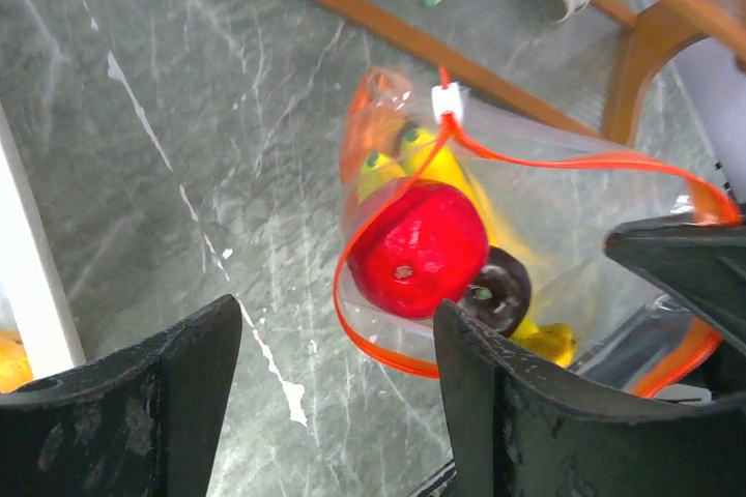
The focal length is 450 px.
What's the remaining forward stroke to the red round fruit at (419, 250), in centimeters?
That'd be 5.1 cm.
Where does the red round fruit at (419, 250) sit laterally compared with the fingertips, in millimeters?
Estimate: 36 mm to the right.
